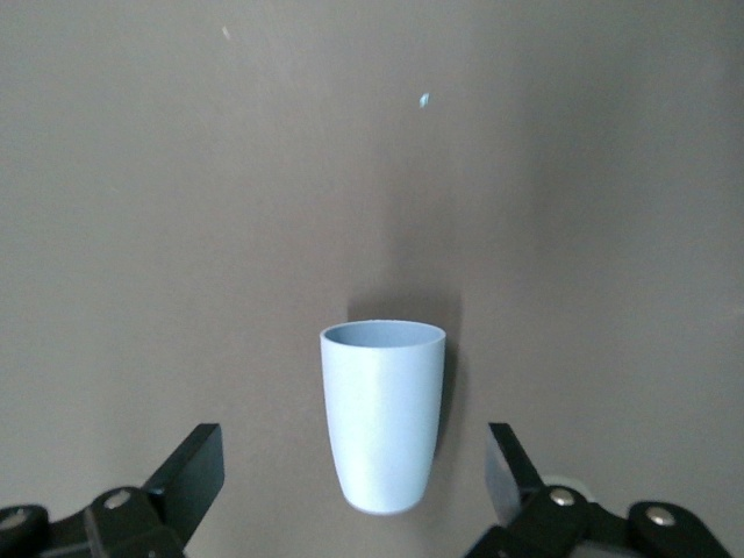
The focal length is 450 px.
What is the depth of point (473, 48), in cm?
31.2
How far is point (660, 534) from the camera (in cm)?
9.0
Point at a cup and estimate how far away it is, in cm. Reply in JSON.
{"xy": [384, 365], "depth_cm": 23.7}
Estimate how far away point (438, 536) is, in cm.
30.6
